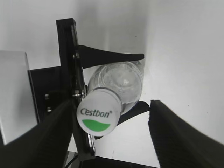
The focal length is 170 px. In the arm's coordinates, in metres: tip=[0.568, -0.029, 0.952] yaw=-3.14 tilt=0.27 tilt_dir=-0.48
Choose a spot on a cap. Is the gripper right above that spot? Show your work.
Cap: pixel (99, 116)
Going straight down, the gripper lands at: (111, 113)
Offset right in the image ≈ -0.008 m
Offset up in the image ≈ -0.002 m
Image right, in the arm's axes = (cos(yaw), sin(yaw)) = (cos(-3.14), sin(-3.14)) = (-1.000, -0.002)
Image up, in the arm's axes = (-sin(yaw), cos(yaw)) = (0.002, -1.000)
Move = offset right × image right + offset up × image up = -0.008 × (-1.000, -0.002) + (-0.002) × (0.002, -1.000) = (0.008, 0.002) m
Goal = tip + move = (0.568, -0.029) + (0.008, 0.002) = (0.576, -0.027) m
Distance to move = √(0.008² + 0.002²) = 0.008 m
Lined up (within 0.02 m)? 0.008 < 0.02, so yes
